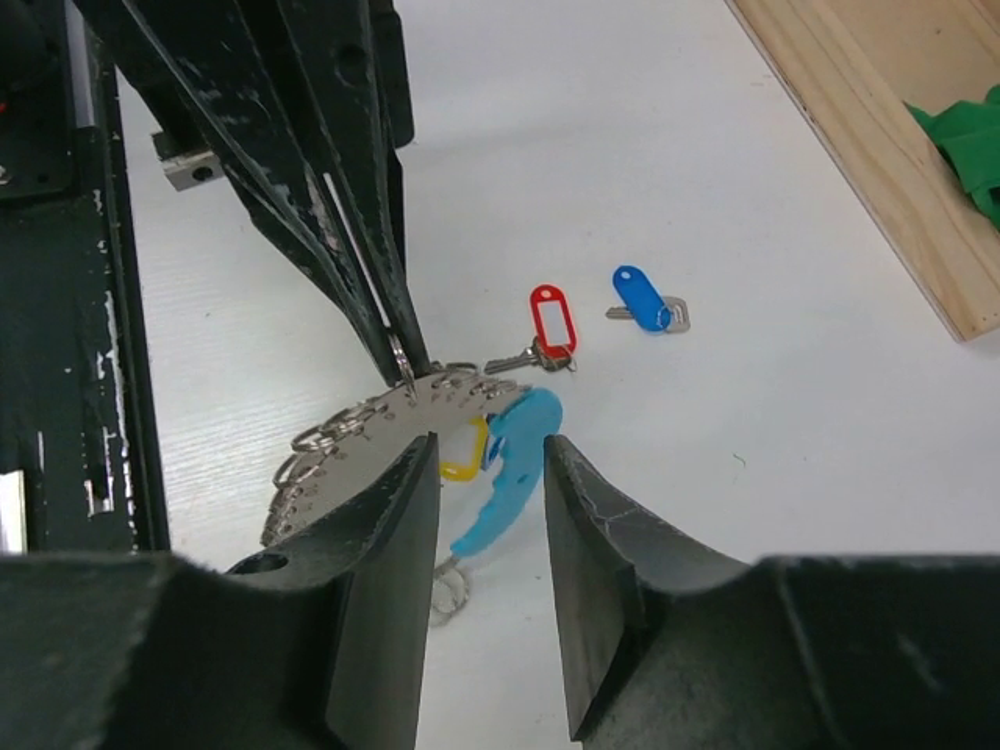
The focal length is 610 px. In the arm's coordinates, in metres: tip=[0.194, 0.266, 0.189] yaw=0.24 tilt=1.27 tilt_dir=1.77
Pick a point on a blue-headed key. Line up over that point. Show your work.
Blue-headed key: pixel (533, 417)
Where the gripper would land: (445, 535)
Offset right in the picture ≈ 0.021 m
Offset up in the picture ≈ 0.024 m
Picture right, in the arm's axes = (cos(yaw), sin(yaw)) = (cos(0.24), sin(0.24)) = (0.971, 0.238)
Picture up, in the arm's axes = (-sin(yaw), cos(yaw)) = (-0.238, 0.971)
Move = offset right · picture right + offset up · picture up = 0.021 · (0.971, 0.238) + 0.024 · (-0.238, 0.971) = (0.015, 0.028) m
New position = tip + move = (0.194, 0.266) + (0.015, 0.028) = (0.209, 0.294) m
Distance to move = √(0.015² + 0.028²) = 0.032 m
Lined up to begin with (within 0.02 m)? 0.032 ≥ 0.02, so no
